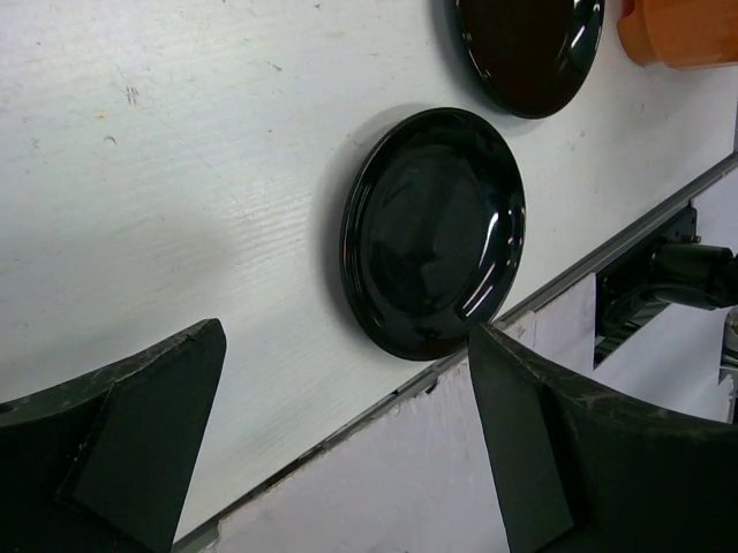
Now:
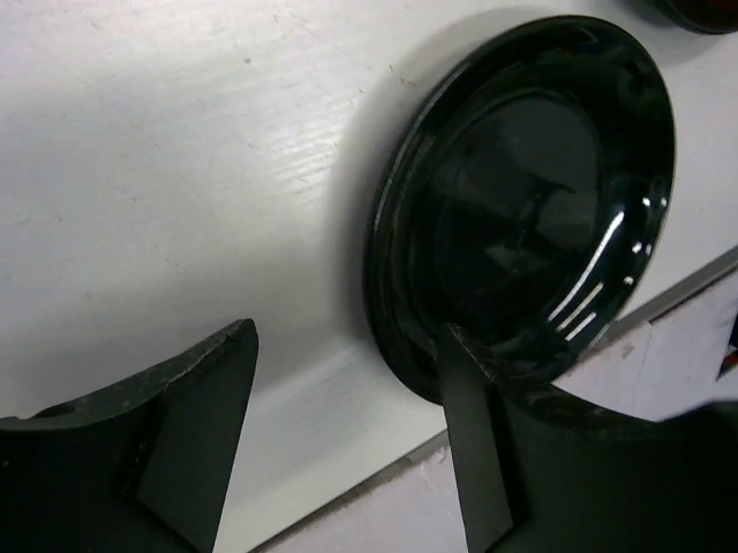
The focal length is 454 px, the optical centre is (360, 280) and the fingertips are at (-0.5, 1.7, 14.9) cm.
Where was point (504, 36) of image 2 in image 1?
[410, 118]
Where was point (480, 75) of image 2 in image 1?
[398, 139]
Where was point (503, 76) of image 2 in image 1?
[411, 141]
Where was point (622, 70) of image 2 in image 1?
[477, 135]
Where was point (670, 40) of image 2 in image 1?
[511, 122]
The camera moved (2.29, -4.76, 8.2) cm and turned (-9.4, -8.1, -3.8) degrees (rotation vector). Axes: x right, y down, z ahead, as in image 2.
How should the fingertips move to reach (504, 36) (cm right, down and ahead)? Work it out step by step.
Match in image 1: (410, 118)
Lens distortion: small
With the camera's turn undone = (410, 118) rotated by (9.4, 8.1, 3.8) degrees = (498, 28)
Parallax in y = 28 - 36 = -8 px, too small to triangulate
Depth: about 13.4 cm
Right of the camera = (x - centre x) * depth / focal length = (504 - 360) * 13.4 / 454 = 4.3 cm
Down from the camera = (y - centre y) * depth / focal length = (36 - 280) * 13.4 / 454 = -7.2 cm
From the fingertips = (right, down, depth) - fingertips = (4.3, -7.2, 13.4) - (-0.5, 1.7, 14.9) = (4.8, -8.9, -1.5) cm
Is that point where the fingertips would close? no
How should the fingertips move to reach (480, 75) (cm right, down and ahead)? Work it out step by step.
Match in image 1: (398, 139)
Lens distortion: small
With the camera's turn undone = (398, 139) rotated by (9.4, 8.1, 3.8) degrees = (482, 53)
Parallax in y = 53 - 75 = -22 px
Pixels from centre = 53 - 280 = -227 px
Depth = (focal length * move down - pixels from centre * move ahead) / parallax = (454 * (-4.76) - (-227) * 8.2) / (-22) = (-2161.04 - (-1861.4)) / (-22) = -299.64 / (-22) = 13.6 cm
Right of the camera = (x - centre x) * depth / focal length = (480 - 360) * 13.6 / 454 = 3.6 cm
Down from the camera = (y - centre y) * depth / focal length = (75 - 280) * 13.6 / 454 = -6.1 cm
From the fingertips = (right, down, depth) - fingertips = (3.6, -6.1, 13.6) - (-0.5, 1.7, 14.9) = (4.1, -7.8, -1.3) cm
Is that point where the fingertips would close? no
